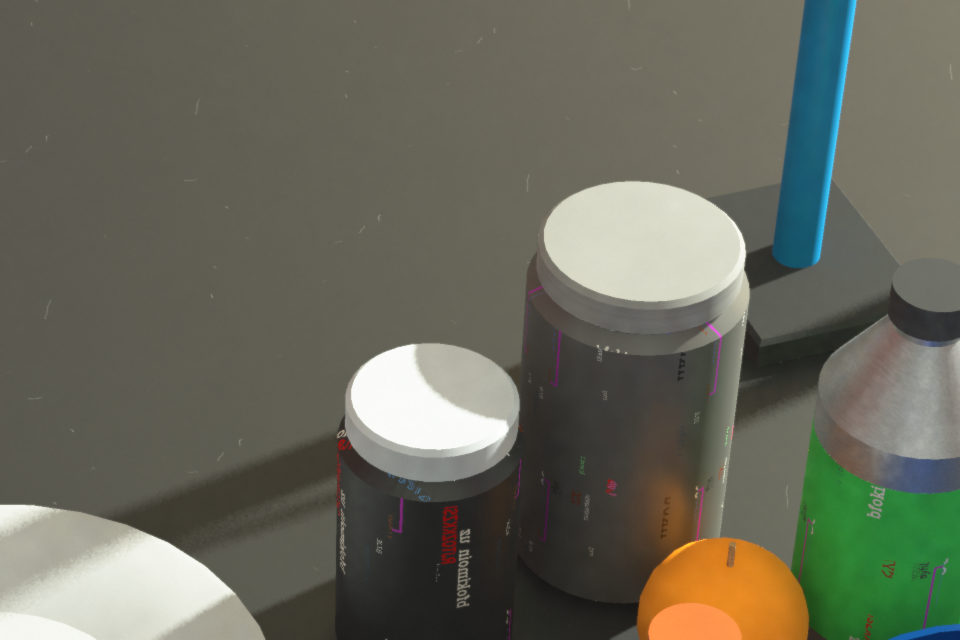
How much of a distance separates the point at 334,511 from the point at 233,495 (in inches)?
1.59

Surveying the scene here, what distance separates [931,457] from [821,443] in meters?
0.04

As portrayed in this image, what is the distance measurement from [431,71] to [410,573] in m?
0.41

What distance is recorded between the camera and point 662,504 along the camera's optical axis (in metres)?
1.07

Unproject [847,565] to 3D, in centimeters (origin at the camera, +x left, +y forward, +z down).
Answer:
(-13.2, 105.4, 8.8)

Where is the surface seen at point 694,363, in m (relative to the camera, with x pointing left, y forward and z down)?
(-0.076, 1.036, 0.015)

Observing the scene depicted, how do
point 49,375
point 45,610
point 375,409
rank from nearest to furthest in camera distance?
point 375,409 < point 45,610 < point 49,375

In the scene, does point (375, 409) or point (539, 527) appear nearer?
point (375, 409)

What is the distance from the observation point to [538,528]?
110.0 centimetres

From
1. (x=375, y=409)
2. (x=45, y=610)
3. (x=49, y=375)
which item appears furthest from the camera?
(x=49, y=375)

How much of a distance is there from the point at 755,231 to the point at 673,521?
0.23 meters

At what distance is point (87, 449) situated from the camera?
1.17 metres

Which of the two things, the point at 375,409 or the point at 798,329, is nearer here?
the point at 375,409

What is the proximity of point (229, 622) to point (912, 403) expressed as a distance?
0.859 ft

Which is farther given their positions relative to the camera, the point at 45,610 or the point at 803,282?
the point at 803,282

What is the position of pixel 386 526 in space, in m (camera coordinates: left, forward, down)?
(0.032, 1.018, 0.071)

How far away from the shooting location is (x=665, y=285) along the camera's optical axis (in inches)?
40.41

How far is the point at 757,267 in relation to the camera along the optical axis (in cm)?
125.2

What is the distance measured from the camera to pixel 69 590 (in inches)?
43.06

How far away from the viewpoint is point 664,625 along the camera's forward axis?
37.35 inches

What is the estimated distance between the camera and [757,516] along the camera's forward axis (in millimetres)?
1153

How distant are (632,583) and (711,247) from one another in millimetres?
137

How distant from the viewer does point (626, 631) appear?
1101mm
